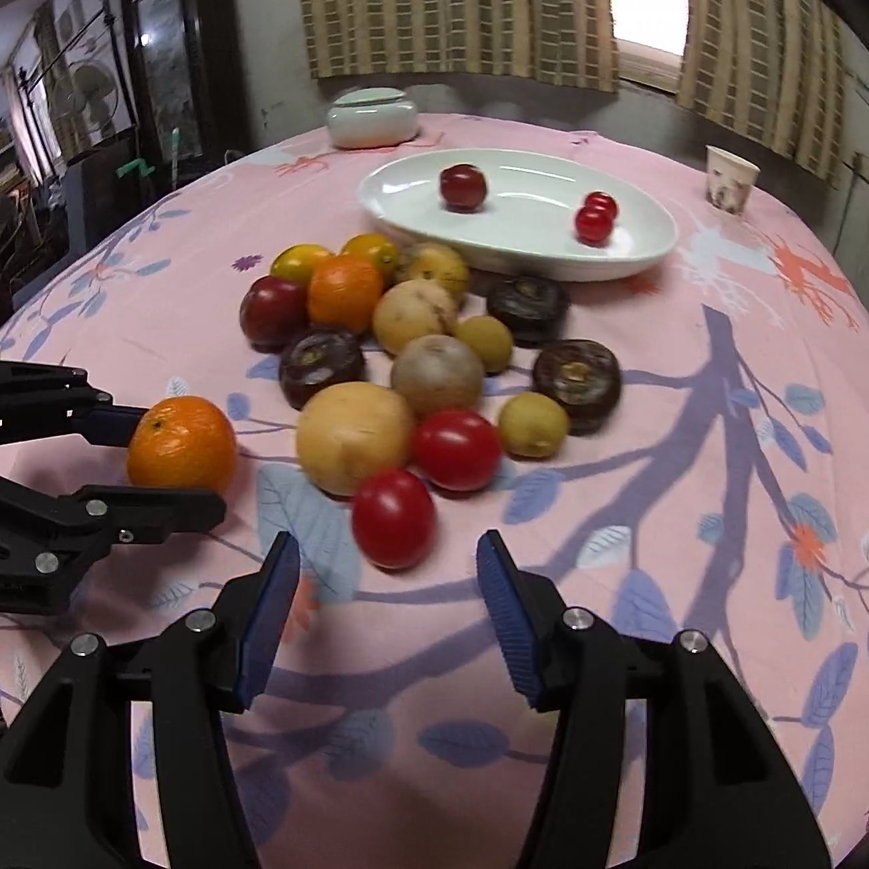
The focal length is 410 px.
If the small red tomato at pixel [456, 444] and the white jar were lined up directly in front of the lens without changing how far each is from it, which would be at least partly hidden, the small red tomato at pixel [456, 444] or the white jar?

the white jar

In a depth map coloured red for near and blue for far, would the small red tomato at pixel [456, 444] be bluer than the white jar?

no

